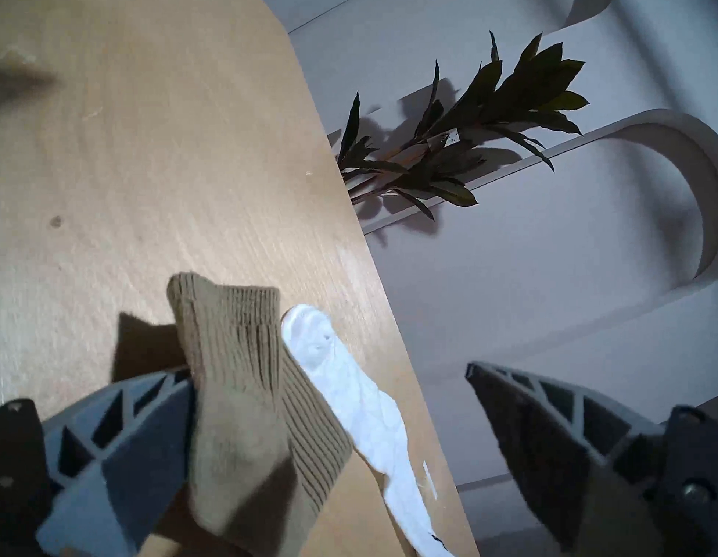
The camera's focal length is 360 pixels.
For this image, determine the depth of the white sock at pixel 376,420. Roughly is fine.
0.3 m
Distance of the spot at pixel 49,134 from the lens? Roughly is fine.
0.1 m
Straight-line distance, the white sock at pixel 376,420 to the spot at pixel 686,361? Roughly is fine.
1.8 m
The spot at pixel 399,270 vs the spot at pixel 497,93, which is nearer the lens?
the spot at pixel 497,93
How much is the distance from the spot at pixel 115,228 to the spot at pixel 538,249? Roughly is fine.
1.8 m
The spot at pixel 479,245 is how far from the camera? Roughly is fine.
1.8 m
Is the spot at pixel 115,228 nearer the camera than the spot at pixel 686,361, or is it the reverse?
the spot at pixel 115,228
